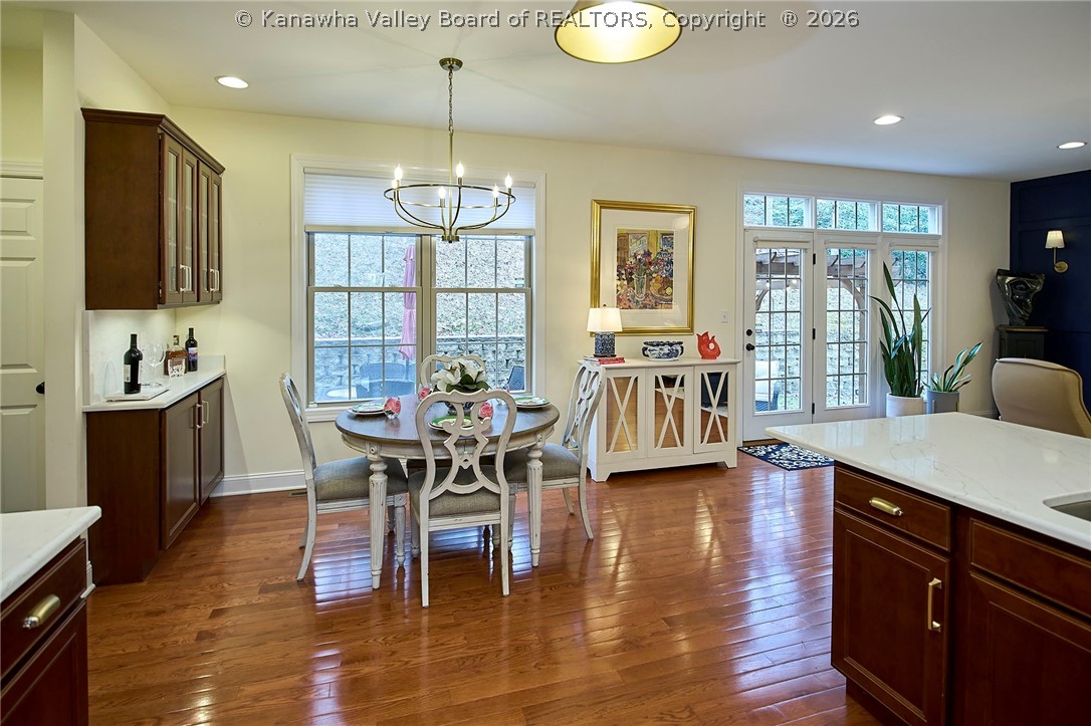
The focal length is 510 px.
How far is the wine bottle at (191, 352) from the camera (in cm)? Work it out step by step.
Endpoints: (190, 327), (192, 371)
True size: about 31.0 cm
Size in pixels = sqrt((192 - 190)^2 + (371 - 327)^2) = 44 px
Distance = focal length * true size / size in pixels = 510 * 31.0 / 44 = 359.3 cm
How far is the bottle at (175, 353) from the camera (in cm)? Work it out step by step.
Endpoints: (176, 334), (174, 377)
True size: about 29.4 cm
Size in pixels = sqrt((176 - 174)^2 + (377 - 334)^2) = 43 px
Distance = focal length * true size / size in pixels = 510 * 29.4 / 43 = 348.7 cm
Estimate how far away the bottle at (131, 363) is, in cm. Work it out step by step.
Endpoints: (133, 333), (133, 393)
True size: about 32.4 cm
Size in pixels = 393 - 333 = 60 px
Distance = focal length * true size / size in pixels = 510 * 32.4 / 60 = 275.4 cm
